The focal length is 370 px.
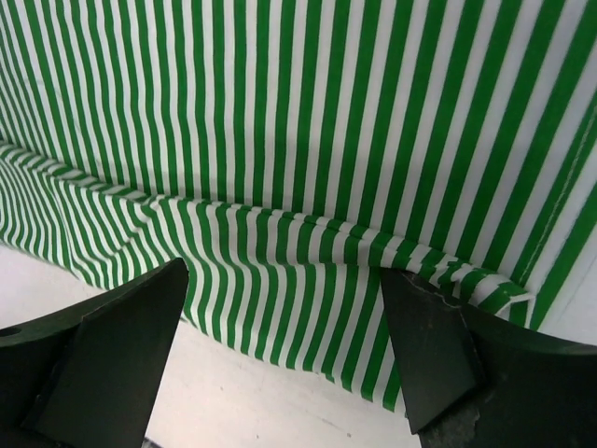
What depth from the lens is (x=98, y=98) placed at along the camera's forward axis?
182mm

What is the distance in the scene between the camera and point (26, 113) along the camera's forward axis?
0.686 feet

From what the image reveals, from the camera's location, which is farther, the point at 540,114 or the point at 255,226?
the point at 255,226

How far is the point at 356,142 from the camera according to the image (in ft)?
0.44

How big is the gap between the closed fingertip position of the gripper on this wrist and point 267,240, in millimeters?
17

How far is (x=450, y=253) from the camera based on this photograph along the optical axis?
0.446 feet

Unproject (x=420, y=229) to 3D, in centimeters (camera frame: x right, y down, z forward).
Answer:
(4.6, 0.0, 13.7)

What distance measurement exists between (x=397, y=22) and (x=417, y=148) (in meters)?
0.04

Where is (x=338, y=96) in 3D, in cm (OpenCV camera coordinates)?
(1.4, -4.7, 13.0)

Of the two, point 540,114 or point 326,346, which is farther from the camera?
point 326,346

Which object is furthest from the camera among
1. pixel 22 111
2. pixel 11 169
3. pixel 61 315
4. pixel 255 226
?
pixel 11 169

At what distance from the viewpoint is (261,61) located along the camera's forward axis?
137 millimetres

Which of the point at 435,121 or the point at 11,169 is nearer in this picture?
the point at 435,121

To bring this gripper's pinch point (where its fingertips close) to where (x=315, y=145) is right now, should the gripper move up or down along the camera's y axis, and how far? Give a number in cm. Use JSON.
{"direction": "up", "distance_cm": 4.9}

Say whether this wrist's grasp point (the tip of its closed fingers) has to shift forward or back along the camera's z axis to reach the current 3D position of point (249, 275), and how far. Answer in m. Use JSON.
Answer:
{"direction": "forward", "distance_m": 0.028}

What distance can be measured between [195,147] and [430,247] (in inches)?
4.40

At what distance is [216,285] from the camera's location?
18.8 centimetres

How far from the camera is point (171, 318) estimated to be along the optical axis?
0.13 meters

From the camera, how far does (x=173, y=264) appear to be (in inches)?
5.32

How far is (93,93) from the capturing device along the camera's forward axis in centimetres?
18.2

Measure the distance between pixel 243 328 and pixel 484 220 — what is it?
0.406 feet

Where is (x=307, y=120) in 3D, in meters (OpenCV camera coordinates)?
(0.003, -0.041, 0.139)

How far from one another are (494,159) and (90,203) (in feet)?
0.65

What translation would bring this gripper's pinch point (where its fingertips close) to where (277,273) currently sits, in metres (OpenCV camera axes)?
(-0.004, 0.003, 0.020)

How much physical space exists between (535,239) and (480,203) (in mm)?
21

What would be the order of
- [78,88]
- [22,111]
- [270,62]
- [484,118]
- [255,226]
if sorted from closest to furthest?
[484,118]
[270,62]
[255,226]
[78,88]
[22,111]

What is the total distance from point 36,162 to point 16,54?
60mm
